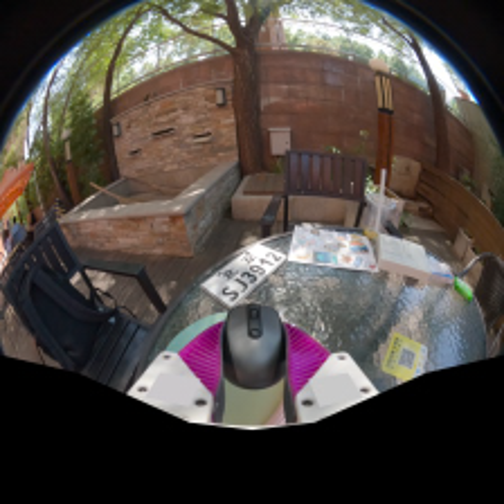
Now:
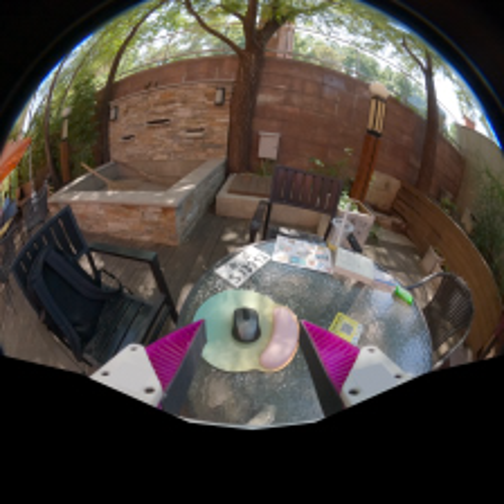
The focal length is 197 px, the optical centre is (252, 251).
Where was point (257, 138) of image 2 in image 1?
[267, 135]
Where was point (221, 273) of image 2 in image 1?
[210, 287]
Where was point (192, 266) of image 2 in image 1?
hidden
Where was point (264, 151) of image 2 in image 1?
[277, 148]
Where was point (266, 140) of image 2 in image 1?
[277, 136]
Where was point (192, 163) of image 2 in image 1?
[204, 169]
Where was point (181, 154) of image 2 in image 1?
[191, 161]
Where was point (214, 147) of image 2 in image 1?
[225, 150]
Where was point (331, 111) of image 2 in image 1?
[338, 97]
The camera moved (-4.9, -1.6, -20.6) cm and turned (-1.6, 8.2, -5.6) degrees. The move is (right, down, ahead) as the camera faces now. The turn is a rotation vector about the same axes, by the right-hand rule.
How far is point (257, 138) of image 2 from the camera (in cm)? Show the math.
Same point in image 1: (267, 135)
Lens distortion: too large to triangulate
Depth ≈ 294.5 cm
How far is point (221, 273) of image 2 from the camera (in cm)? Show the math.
Same point in image 1: (210, 287)
Lens distortion: small
With the camera's turn undone = (210, 287) rotated by (1.6, -8.2, 5.6) degrees = (176, 277)
Parallax in x = 176 − 221 = -45 px
Pixels from centre = 176 − 252 = -76 px
Depth = (focal length × move right − pixels from centre × move ahead) ÷ parallax = (197 × (-4.9) − (-76) × (-20.6)) ÷ (-45) = (-965.3 − 1565.6) ÷ (-45) = -2530.9 ÷ (-45) = 56.2 cm
